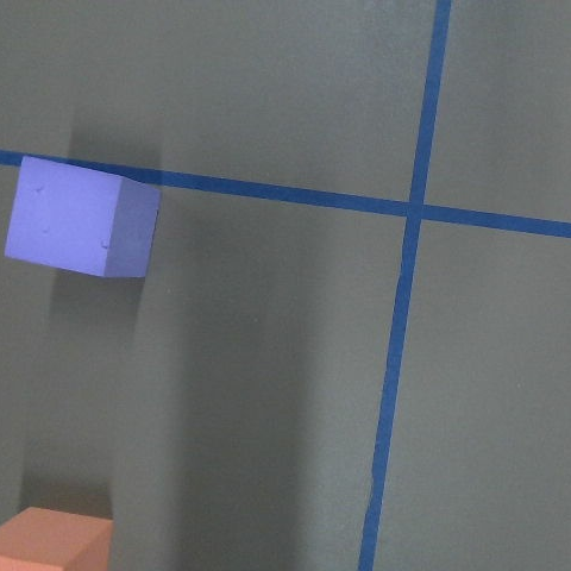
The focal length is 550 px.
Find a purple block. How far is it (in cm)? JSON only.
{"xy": [86, 220], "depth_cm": 32.0}
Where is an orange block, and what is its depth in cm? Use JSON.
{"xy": [43, 540], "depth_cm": 34.5}
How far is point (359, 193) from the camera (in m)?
0.376
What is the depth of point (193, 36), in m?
0.378
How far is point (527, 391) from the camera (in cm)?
37.5
